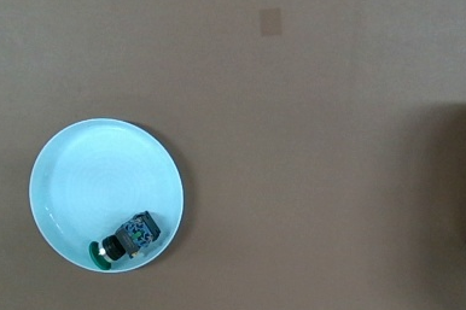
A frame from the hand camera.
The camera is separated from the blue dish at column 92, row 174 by 56.3 centimetres.
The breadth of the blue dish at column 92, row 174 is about 18.7 centimetres.
